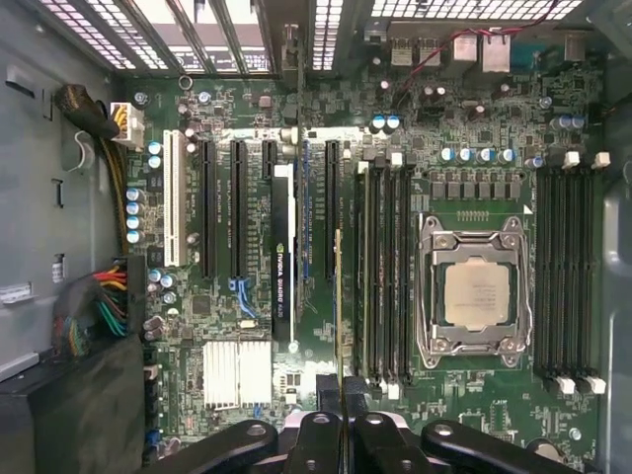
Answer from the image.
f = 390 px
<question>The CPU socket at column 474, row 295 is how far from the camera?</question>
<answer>That's 25.8 cm.</answer>
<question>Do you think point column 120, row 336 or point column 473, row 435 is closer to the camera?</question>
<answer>Should be point column 473, row 435.</answer>
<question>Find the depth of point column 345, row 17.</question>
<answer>That's 18.4 cm.</answer>
